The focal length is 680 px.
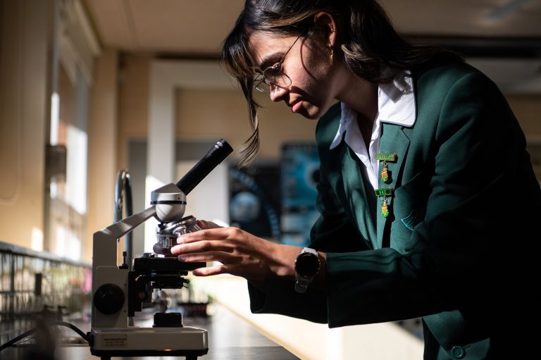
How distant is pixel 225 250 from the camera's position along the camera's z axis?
1.02 metres

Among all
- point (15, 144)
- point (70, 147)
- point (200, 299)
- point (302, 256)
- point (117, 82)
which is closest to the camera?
point (302, 256)

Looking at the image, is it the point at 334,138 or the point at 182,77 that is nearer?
the point at 334,138

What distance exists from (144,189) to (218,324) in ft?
13.9

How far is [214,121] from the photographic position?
6.71 m

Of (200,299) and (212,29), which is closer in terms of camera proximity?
(200,299)

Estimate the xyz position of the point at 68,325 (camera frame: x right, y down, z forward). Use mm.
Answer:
(-406, 292, 1369)

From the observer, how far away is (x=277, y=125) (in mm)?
6691

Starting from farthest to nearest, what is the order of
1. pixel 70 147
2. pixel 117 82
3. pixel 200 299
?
pixel 117 82, pixel 70 147, pixel 200 299

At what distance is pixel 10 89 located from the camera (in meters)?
3.46

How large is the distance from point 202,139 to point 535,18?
3.23 meters

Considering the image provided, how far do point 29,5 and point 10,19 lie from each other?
0.62 feet

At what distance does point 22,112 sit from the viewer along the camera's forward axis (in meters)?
3.52

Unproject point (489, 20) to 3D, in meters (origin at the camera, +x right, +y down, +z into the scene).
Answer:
(1.93, -1.40, 5.98)

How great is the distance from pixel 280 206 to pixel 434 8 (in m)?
2.26

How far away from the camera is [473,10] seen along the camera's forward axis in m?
5.77

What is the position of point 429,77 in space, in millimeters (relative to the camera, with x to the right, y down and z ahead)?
(288, -187, 1235)

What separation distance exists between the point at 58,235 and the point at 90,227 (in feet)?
4.97

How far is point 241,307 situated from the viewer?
6.42 meters

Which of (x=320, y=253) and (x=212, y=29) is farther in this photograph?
(x=212, y=29)

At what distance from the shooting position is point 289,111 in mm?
6656

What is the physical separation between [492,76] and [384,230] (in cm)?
597

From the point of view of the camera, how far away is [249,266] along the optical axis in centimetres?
103
